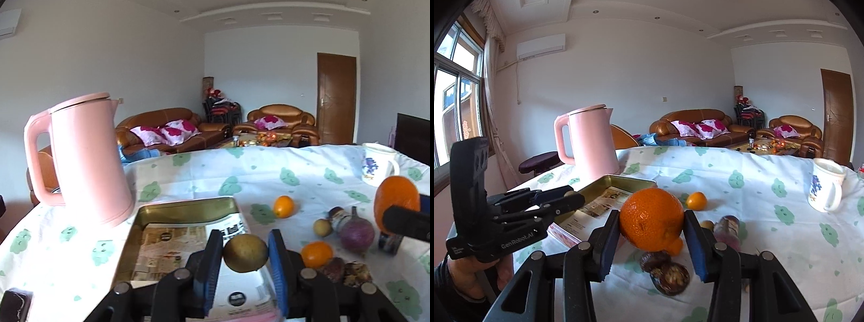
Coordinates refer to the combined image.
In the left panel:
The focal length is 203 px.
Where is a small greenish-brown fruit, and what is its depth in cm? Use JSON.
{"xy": [245, 253], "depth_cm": 10.9}
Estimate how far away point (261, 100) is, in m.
4.186
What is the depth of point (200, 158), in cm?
46.8
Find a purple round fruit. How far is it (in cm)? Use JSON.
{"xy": [356, 234], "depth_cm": 22.7}
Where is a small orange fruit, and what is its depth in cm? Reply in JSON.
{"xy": [283, 207], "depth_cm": 32.2}
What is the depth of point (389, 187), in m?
0.123
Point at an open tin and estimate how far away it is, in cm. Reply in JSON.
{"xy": [184, 209], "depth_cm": 29.8}
